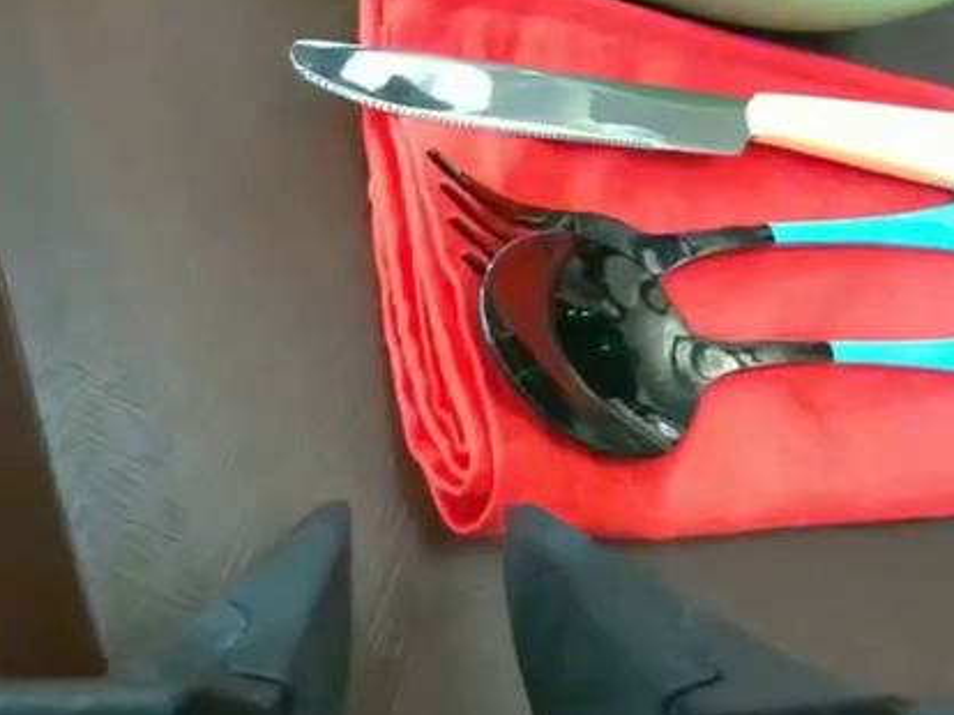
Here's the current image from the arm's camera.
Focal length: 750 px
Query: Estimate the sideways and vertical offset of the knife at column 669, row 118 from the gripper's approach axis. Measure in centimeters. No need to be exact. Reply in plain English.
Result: Aligning the claw with the knife at column 669, row 118 in the gripper's own frame takes 5 cm right and 6 cm up.
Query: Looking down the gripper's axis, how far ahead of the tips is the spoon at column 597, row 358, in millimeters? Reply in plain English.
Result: The spoon at column 597, row 358 lies ahead of the gripper tips, along the gripper axis, by 32 mm.
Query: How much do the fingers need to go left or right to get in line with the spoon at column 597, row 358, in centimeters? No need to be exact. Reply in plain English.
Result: The lateral shift required before the jaws line up with the spoon at column 597, row 358 is 3 cm right.
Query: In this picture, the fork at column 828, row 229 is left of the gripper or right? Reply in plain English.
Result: Horizontally, the fork at column 828, row 229 is offset from the gripper to the right.
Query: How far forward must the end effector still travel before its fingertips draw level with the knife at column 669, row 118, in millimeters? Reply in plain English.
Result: Counting only the direction the gripper points, the knife at column 669, row 118 is ahead of the jaw tips by 77 mm.
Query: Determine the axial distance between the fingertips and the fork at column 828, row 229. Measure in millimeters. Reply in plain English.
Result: Depth-wise, along the approach, the fork at column 828, row 229 lies in front of the fingers by 77 mm.
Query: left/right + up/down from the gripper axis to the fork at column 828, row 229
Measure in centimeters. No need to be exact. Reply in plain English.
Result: To center the fork at column 828, row 229 on the tool axis, the gripper moves 9 cm right and 4 cm up.
